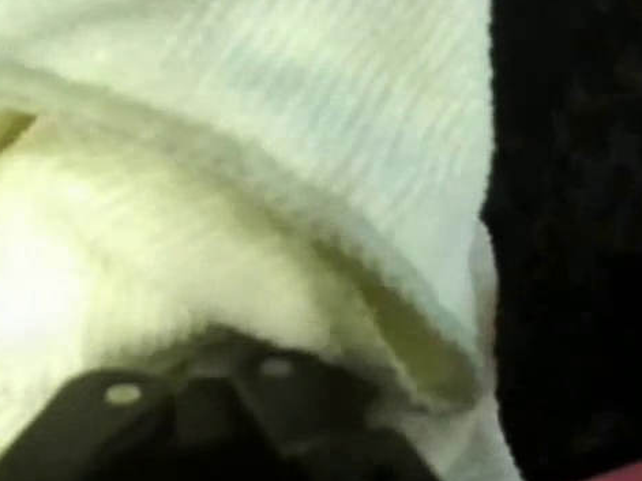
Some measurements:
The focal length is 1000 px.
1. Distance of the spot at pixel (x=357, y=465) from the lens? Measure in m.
0.099m
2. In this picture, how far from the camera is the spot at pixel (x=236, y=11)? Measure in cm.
13.4cm
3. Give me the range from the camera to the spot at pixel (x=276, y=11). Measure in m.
0.135m
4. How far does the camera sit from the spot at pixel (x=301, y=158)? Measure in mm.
130mm
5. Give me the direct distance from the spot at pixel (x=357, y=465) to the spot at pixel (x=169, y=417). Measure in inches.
1.1in
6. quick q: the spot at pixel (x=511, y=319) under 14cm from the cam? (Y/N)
N
